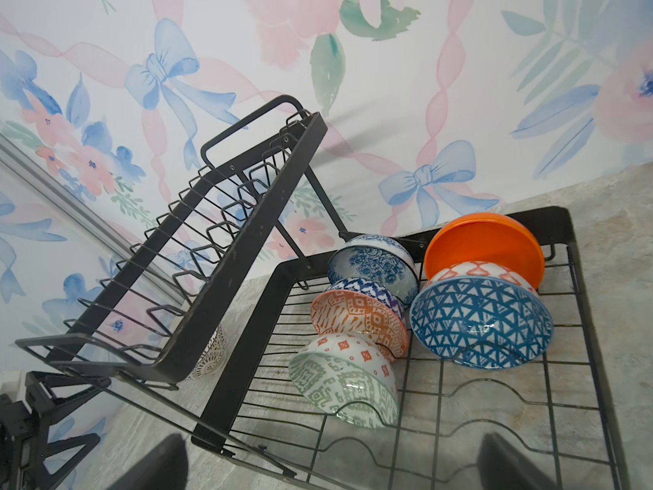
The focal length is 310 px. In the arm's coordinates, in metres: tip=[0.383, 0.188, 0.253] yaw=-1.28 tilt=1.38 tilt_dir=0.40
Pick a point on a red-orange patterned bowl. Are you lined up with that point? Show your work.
Red-orange patterned bowl: at (357, 317)
Spot straight below the gripper: below the image
Offset right in the image ≈ -0.046 m
Offset up in the image ≈ 0.187 m
Image right, in the arm's axes = (cos(yaw), sin(yaw)) = (cos(-1.28), sin(-1.28)) = (0.287, -0.958)
Image up, in the arm's axes = (-sin(yaw), cos(yaw)) = (0.958, 0.287)
Move = offset right * image right + offset up * image up = -0.046 * (0.287, -0.958) + 0.187 * (0.958, 0.287) = (0.166, 0.098) m
Target = tip + move = (0.383, 0.188) + (0.166, 0.098) = (0.549, 0.286) m
Length of the move = sqrt(0.166^2 + 0.098^2) = 0.193 m
Lined up (within 0.02 m)? 0.193 >= 0.02, so no
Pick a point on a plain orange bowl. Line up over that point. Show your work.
Plain orange bowl: at (481, 243)
Spot straight below the gripper: below the image
Offset right in the image ≈ 0.098 m
Offset up in the image ≈ 0.230 m
Image right, in the arm's axes = (cos(yaw), sin(yaw)) = (cos(-1.28), sin(-1.28)) = (0.287, -0.958)
Image up, in the arm's axes = (-sin(yaw), cos(yaw)) = (0.958, 0.287)
Move = offset right * image right + offset up * image up = 0.098 * (0.287, -0.958) + 0.230 * (0.958, 0.287) = (0.248, -0.028) m
Target = tip + move = (0.383, 0.188) + (0.248, -0.028) = (0.631, 0.160) m
Length of the move = sqrt(0.248^2 + (-0.028)^2) = 0.250 m
Lined up to begin with (within 0.02 m)? 0.250 >= 0.02, so no
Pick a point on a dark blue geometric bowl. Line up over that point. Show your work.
Dark blue geometric bowl: at (481, 321)
Spot straight below the gripper: below the image
Offset right in the image ≈ 0.068 m
Offset up in the image ≈ 0.180 m
Image right, in the arm's axes = (cos(yaw), sin(yaw)) = (cos(-1.28), sin(-1.28)) = (0.287, -0.958)
Image up, in the arm's axes = (-sin(yaw), cos(yaw)) = (0.958, 0.287)
Move = offset right * image right + offset up * image up = 0.068 * (0.287, -0.958) + 0.180 * (0.958, 0.287) = (0.192, -0.013) m
Target = tip + move = (0.383, 0.188) + (0.192, -0.013) = (0.575, 0.175) m
Length of the move = sqrt(0.192^2 + (-0.013)^2) = 0.192 m
Lined up to begin with (within 0.02 m)? 0.192 >= 0.02, so no
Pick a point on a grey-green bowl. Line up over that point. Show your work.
Grey-green bowl: at (345, 381)
Spot straight below the gripper: below the image
Offset right in the image ≈ -0.096 m
Offset up in the image ≈ 0.165 m
Image right, in the arm's axes = (cos(yaw), sin(yaw)) = (cos(-1.28), sin(-1.28)) = (0.287, -0.958)
Image up, in the arm's axes = (-sin(yaw), cos(yaw)) = (0.958, 0.287)
Move = offset right * image right + offset up * image up = -0.096 * (0.287, -0.958) + 0.165 * (0.958, 0.287) = (0.131, 0.139) m
Target = tip + move = (0.383, 0.188) + (0.131, 0.139) = (0.514, 0.327) m
Length of the move = sqrt(0.131^2 + 0.139^2) = 0.191 m
Lined up to begin with (within 0.02 m)? 0.191 >= 0.02, so no
